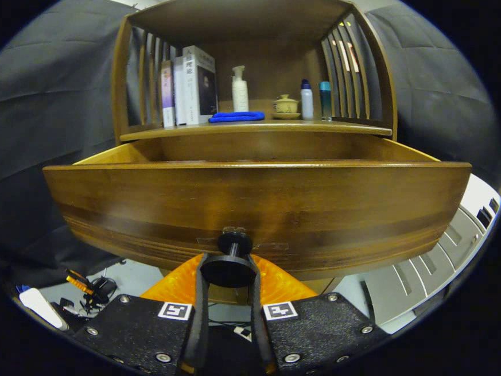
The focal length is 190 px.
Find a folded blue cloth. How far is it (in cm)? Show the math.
Location: (236, 116)
Opposite edges: (210, 118), (264, 115)
Size in the image = √((264 - 210)² + (118 - 115)²) = 54 px
True size ≈ 14.3 cm
Depth = focal length · true size / size in the image = 190 · 14.3 / 54 = 50.3 cm
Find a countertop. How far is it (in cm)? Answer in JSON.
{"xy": [256, 128], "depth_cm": 28.4}
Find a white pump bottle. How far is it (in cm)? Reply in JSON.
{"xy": [239, 89], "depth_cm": 48.2}
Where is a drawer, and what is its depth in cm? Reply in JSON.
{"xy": [256, 209], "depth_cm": 12.2}
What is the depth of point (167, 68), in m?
0.432
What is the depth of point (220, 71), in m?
0.555
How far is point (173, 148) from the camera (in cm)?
41.3
